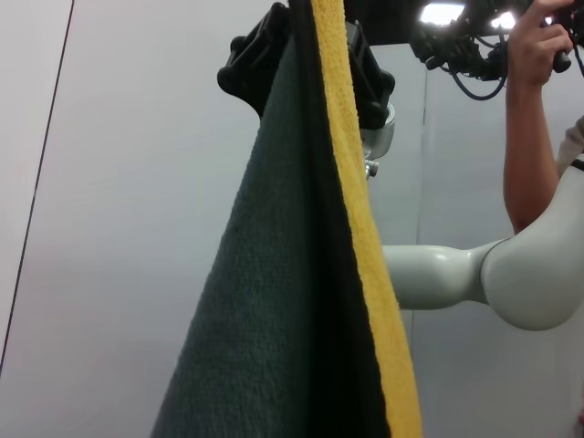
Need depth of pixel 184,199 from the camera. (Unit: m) Roughly 0.826 m from the viewpoint.
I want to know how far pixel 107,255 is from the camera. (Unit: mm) About 799 mm from the camera.
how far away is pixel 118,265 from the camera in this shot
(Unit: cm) Approximately 79.7 cm.
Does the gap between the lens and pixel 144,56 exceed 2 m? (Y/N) N.
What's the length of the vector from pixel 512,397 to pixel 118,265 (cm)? roughly 86.3 cm
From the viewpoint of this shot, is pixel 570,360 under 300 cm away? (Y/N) Y.
